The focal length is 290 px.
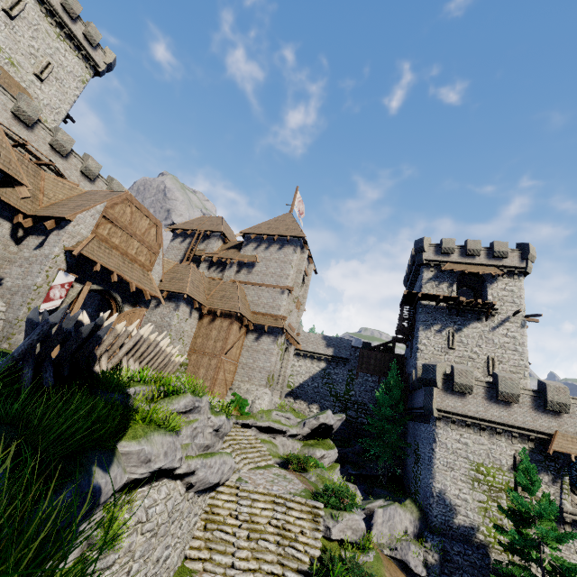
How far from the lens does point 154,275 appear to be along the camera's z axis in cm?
1838

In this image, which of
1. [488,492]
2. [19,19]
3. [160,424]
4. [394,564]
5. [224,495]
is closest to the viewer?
[160,424]

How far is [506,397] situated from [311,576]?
19.0 meters

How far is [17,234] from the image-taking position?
13.8 metres

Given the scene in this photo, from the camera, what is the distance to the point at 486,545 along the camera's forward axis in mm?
19219

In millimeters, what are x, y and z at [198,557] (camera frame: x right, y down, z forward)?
(-3177, 9532, 10219)

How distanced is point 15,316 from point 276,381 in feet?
60.3

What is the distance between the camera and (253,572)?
1033 centimetres

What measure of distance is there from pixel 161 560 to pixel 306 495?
7959mm

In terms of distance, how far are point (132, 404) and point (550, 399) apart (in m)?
26.7

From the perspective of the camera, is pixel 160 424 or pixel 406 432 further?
pixel 406 432

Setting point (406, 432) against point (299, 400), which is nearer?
point (406, 432)

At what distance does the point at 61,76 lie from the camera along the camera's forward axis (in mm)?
29891

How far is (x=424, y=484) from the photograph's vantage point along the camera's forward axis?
22359 millimetres

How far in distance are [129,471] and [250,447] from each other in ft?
43.1

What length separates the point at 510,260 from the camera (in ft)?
101

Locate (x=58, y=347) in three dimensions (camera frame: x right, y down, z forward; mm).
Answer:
(-9800, 2512, 12273)

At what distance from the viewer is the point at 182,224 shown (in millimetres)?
32781

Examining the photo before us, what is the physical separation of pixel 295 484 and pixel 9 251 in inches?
724

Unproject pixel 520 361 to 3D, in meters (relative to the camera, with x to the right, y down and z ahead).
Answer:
(22.04, 6.89, 27.39)

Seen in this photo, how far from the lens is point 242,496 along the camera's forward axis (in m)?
12.9

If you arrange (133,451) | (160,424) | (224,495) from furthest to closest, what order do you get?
(224,495) > (160,424) > (133,451)

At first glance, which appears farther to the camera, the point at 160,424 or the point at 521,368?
the point at 521,368
